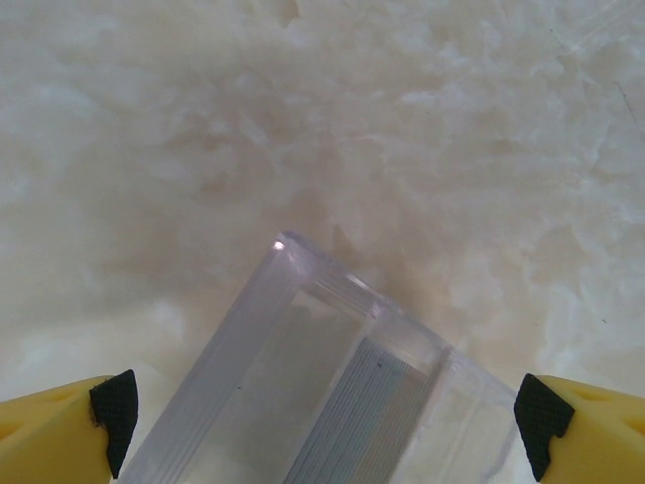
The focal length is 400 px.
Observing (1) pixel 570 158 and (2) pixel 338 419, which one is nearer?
(2) pixel 338 419

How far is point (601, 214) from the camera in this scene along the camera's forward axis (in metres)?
0.208

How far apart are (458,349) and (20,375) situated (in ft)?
0.557

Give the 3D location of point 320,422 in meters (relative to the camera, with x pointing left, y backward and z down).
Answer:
(0.001, -0.157, 0.070)

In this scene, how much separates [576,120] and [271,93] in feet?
0.546

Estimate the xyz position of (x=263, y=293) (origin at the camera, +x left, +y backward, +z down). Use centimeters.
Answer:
(2.4, -15.9, 1.9)

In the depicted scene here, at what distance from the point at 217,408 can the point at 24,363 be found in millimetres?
68

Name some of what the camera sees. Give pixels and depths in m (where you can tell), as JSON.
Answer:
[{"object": "cards", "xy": [353, 417], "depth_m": 0.161}, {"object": "clear case", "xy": [243, 344]}]

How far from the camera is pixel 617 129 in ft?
0.723

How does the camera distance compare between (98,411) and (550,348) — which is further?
(550,348)

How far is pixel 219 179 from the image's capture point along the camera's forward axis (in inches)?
6.38

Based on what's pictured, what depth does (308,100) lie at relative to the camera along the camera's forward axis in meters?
0.177

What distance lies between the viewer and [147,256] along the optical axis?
0.495ft

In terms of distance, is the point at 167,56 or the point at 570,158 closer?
the point at 167,56

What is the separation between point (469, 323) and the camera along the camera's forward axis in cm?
18.0

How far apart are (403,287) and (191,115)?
11.6 centimetres

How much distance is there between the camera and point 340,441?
0.519 feet

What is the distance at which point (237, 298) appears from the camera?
0.514 ft
